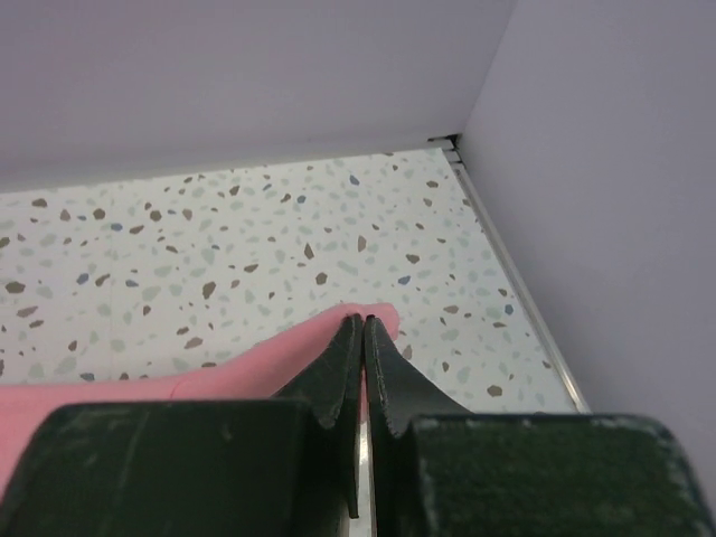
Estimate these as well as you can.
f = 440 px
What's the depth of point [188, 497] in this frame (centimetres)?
3.0 cm.
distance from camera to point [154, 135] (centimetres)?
60.0 cm.
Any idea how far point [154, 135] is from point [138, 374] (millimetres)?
327 mm.
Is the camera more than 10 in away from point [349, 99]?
Yes.
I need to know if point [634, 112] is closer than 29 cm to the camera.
No.
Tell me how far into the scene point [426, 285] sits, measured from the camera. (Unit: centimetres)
59.2 cm.
